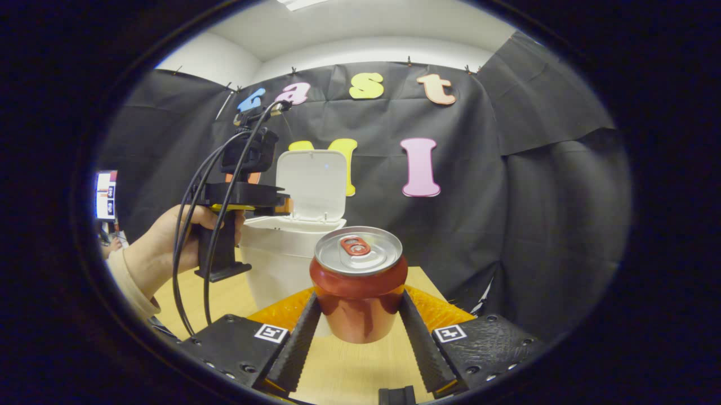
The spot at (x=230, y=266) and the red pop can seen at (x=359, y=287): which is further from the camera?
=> spot at (x=230, y=266)
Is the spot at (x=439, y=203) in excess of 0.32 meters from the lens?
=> yep
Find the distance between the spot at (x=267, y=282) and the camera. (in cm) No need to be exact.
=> 27
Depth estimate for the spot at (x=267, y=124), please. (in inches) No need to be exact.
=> 33
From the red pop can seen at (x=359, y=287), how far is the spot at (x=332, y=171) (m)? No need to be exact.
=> 0.38
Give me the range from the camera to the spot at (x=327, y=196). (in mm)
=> 442
